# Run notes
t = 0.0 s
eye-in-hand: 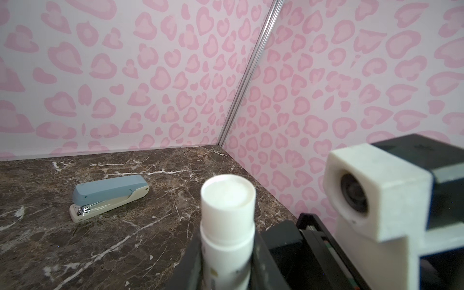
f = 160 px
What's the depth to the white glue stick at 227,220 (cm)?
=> 6.2cm
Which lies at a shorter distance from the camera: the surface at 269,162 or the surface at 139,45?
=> the surface at 139,45
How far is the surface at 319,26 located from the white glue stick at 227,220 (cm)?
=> 79.9cm
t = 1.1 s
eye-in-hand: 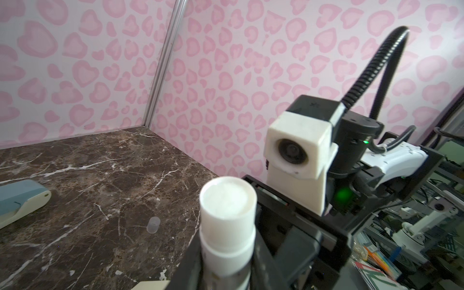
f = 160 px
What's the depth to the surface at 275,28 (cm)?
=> 61.8cm
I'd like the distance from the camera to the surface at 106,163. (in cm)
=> 49.4cm
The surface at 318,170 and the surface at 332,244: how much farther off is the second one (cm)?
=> 2.2cm
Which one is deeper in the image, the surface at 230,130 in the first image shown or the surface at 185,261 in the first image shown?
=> the surface at 230,130 in the first image shown
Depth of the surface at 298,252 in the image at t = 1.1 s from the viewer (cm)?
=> 10.5cm
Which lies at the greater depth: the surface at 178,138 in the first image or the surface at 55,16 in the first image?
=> the surface at 178,138 in the first image
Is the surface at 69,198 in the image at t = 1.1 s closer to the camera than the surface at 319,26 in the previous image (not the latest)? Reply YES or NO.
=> YES
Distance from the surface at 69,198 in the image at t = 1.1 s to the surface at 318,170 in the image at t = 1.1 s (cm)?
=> 49.6cm
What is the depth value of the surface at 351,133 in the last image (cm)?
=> 15.2cm
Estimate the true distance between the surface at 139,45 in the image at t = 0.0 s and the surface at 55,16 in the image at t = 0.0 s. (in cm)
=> 16.8cm
